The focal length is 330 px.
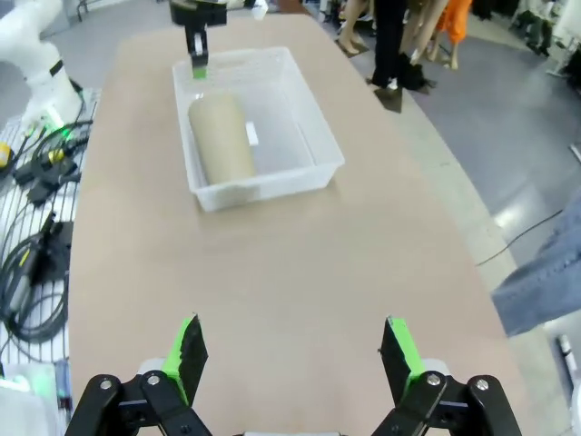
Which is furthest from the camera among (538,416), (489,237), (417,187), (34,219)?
(489,237)

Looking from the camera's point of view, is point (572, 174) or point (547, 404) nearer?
point (547, 404)

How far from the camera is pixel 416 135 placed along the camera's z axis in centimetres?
188.7

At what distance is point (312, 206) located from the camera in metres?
0.489

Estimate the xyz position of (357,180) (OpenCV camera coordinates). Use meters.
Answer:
(0.107, -0.079, 0.522)

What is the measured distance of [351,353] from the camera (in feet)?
1.247

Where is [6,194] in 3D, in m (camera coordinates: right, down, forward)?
(-0.738, -0.089, 0.621)

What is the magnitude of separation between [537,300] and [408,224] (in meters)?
0.516

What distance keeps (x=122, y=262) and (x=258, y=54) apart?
0.421 metres

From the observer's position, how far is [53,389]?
416 mm

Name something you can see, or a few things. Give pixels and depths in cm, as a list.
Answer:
- basket (263, 189): 45.5 cm

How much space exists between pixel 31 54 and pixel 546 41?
562.0 centimetres

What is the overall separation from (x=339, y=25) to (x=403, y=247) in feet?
9.817

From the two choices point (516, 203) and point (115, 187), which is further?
point (516, 203)

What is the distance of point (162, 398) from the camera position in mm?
83

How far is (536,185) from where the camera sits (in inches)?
70.77

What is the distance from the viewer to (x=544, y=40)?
316.4cm

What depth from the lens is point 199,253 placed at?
43.4 centimetres
